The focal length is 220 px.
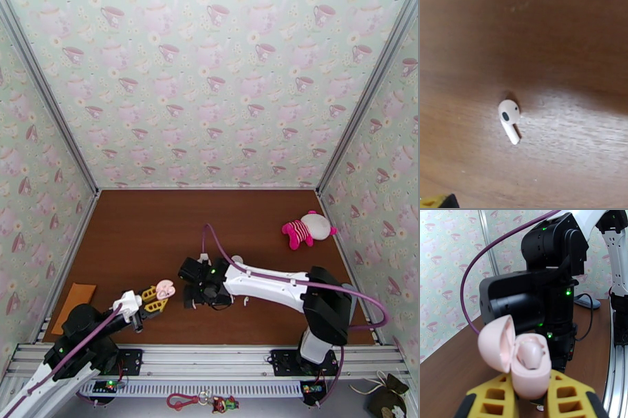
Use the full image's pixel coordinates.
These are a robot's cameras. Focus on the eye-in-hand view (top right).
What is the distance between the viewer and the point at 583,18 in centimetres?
11.9

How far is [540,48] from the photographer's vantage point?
0.132 metres

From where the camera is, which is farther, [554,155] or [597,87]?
[554,155]

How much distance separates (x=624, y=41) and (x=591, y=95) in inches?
1.55

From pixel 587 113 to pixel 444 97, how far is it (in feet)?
0.343

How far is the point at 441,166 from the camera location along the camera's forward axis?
0.189 meters

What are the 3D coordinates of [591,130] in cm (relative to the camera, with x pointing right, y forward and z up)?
(4.4, 14.1, -1.7)

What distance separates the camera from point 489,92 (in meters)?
0.151

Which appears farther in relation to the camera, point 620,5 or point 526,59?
point 526,59

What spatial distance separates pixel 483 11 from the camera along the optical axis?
13.3 centimetres

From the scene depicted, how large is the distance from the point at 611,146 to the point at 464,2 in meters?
0.140

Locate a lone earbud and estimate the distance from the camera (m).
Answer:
[509,119], 0.139 m

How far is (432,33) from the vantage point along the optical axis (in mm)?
147

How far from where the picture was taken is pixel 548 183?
0.164m

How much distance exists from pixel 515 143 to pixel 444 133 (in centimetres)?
6.3

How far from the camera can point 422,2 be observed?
141 mm

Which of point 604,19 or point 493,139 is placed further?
point 493,139

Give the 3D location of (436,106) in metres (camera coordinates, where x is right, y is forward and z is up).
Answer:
(-0.071, 0.167, -0.002)
